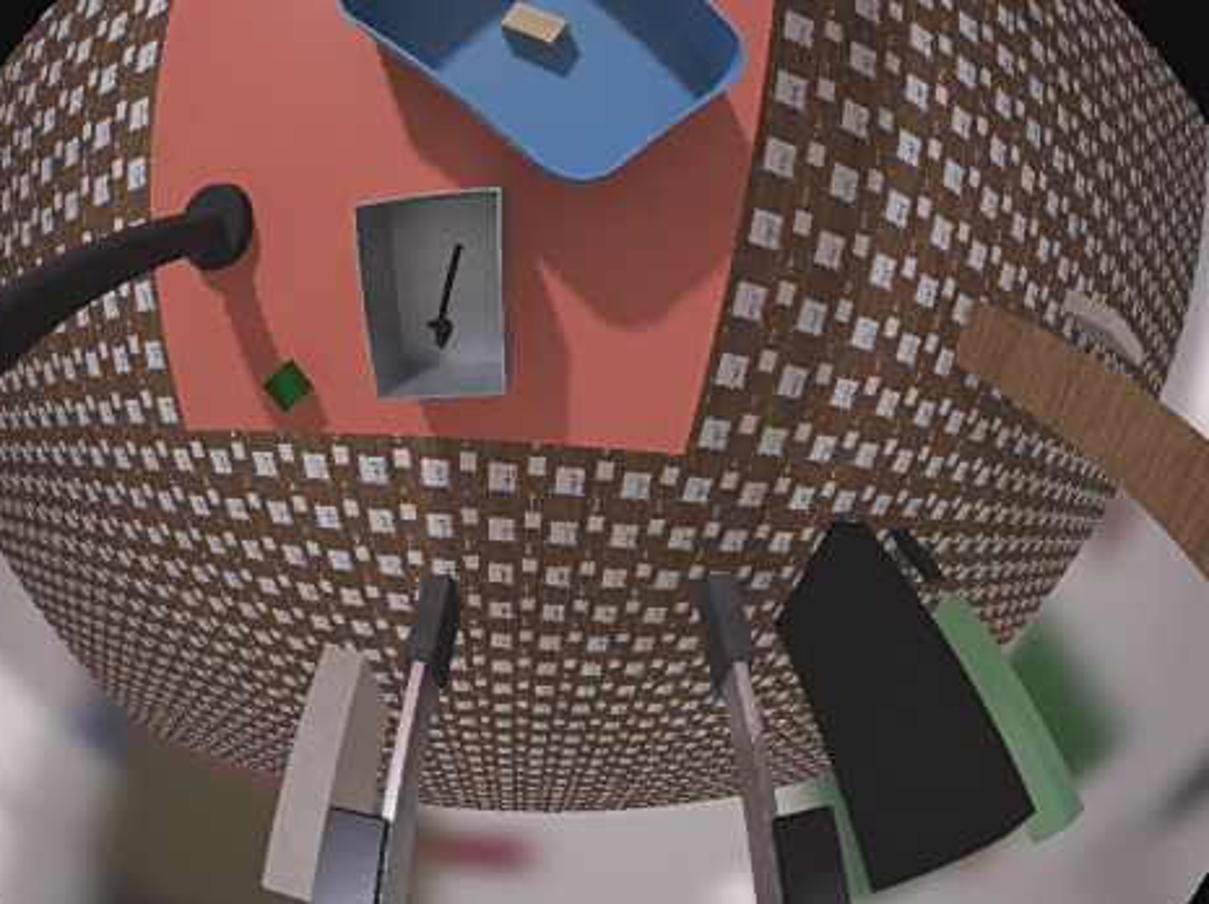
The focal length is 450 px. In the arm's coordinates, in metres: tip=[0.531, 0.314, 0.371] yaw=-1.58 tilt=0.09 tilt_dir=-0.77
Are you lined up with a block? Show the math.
Block: pixel (534, 27)
Going straight down, the gripper lands at: (558, 318)
Error right in the image ≈ -0.020 m
Error up in the image ≈ 0.266 m
Image right, in the arm's axes = (cos(yaw), sin(yaw)) = (cos(-1.58), sin(-1.58)) = (-0.009, -1.000)
Image up, in the arm's axes = (-sin(yaw), cos(yaw)) = (1.000, -0.009)
Move = error right × image right + error up × image up = -0.020 × (-0.009, -1.000) + 0.266 × (1.000, -0.009) = (0.266, 0.018) m
Goal = tip + move = (0.531, 0.314) + (0.266, 0.018) = (0.797, 0.332) m
Length of the move = √(0.266² + 0.018²) = 0.267 m
Lined up (within 0.02 m)? 0.267 ≥ 0.02, so no
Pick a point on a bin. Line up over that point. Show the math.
Bin: pixel (417, 287)
Going straight down, the gripper lands at: (558, 318)
Error right in the image ≈ -0.126 m
Error up in the image ≈ 0.038 m
Image right, in the arm's axes = (cos(yaw), sin(yaw)) = (cos(-1.58), sin(-1.58)) = (-0.009, -1.000)
Image up, in the arm's axes = (-sin(yaw), cos(yaw)) = (1.000, -0.009)
Move = error right × image right + error up × image up = -0.126 × (-0.009, -1.000) + 0.038 × (1.000, -0.009) = (0.039, 0.126) m
Goal = tip + move = (0.531, 0.314) + (0.039, 0.126) = (0.570, 0.440) m
Length of the move = √(0.039² + 0.126²) = 0.132 m
Lined up already (within 0.02 m)? 0.132 ≥ 0.02, so no
